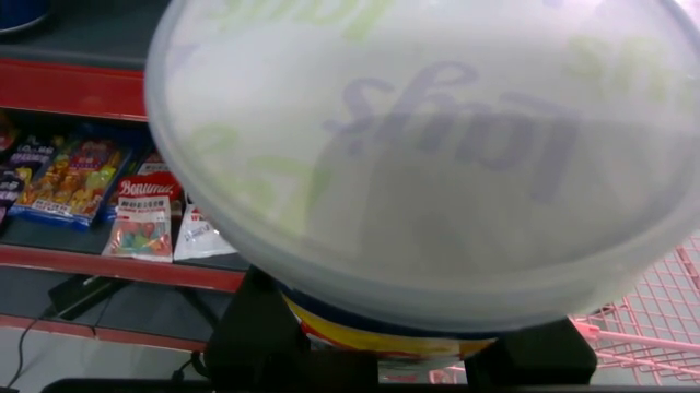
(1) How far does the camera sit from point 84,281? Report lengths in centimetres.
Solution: roughly 99.0 centimetres
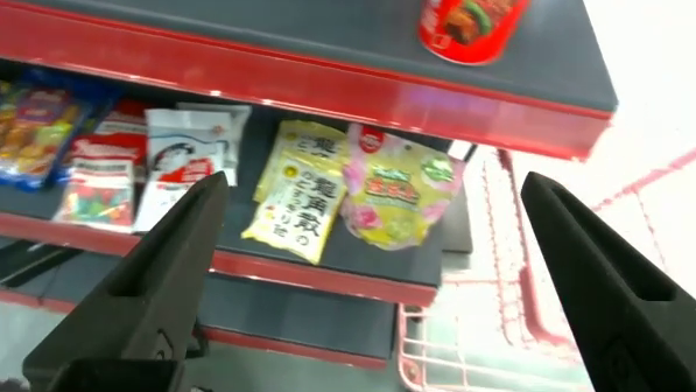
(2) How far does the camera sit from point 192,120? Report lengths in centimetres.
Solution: roughly 67.0 centimetres
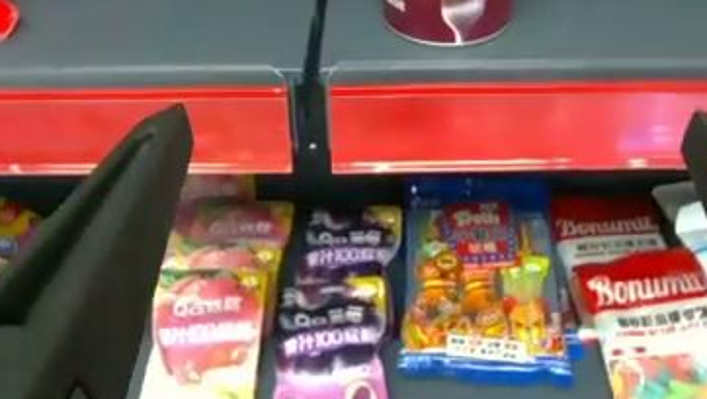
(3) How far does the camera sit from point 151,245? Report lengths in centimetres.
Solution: roughly 10.6 centimetres
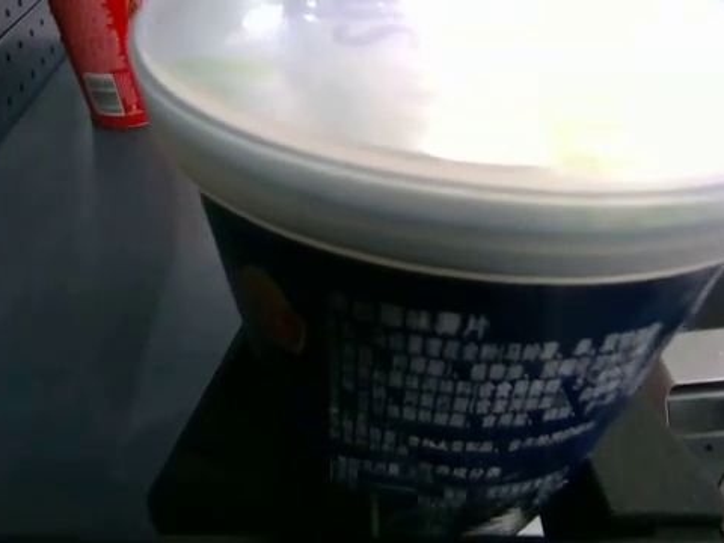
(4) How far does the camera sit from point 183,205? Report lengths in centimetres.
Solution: roughly 35.0 centimetres
